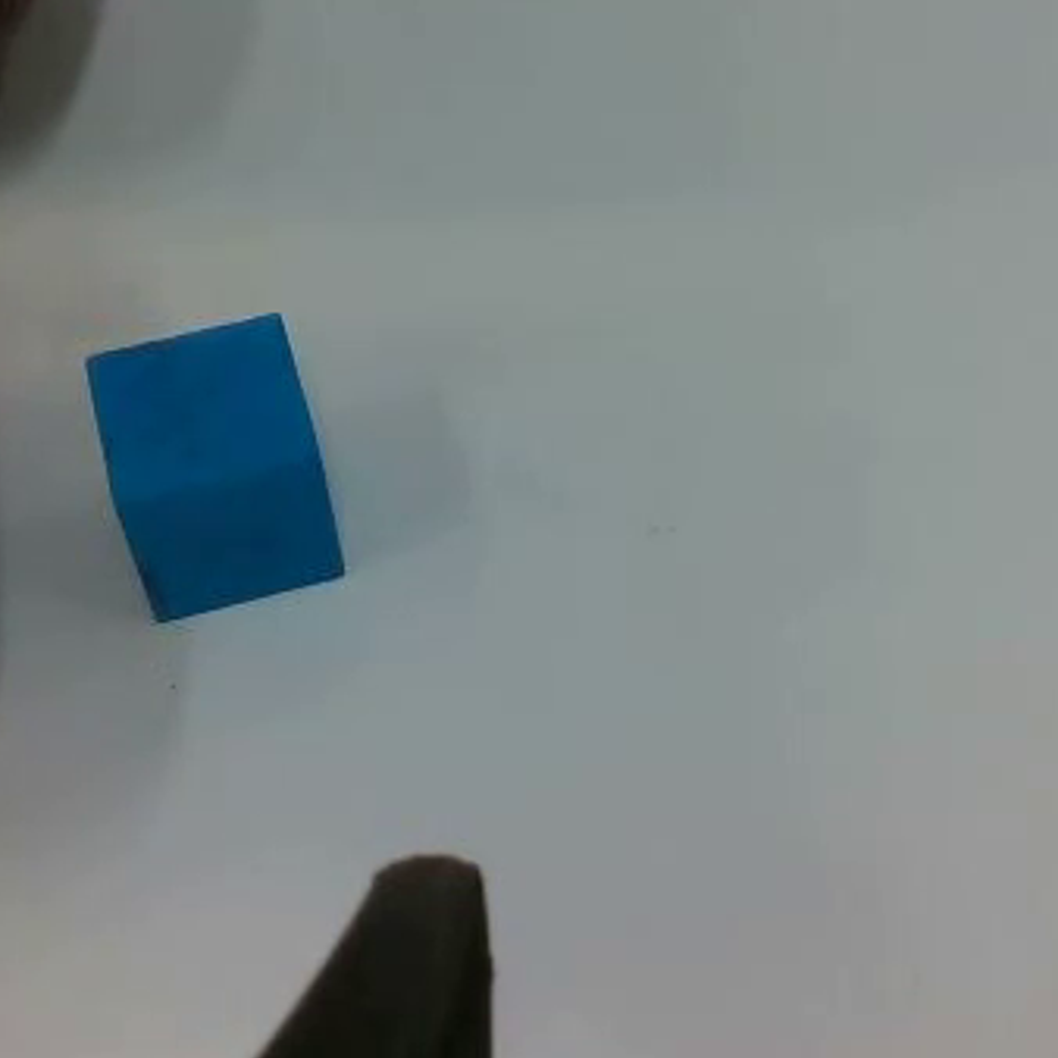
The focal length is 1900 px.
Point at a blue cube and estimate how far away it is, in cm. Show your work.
Position in the image: (205, 421)
Edges: (181, 337), (246, 598)
Apparent size = √((246 − 181)² + (598 − 337)²) = 269 px
Real size ≈ 6.6 cm
Depth = focal length × real size ÷ apparent size = 1900 × 6.6 ÷ 269 = 46.6 cm
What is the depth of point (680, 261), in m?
0.551
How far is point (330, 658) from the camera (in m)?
0.465
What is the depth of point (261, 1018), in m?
0.406
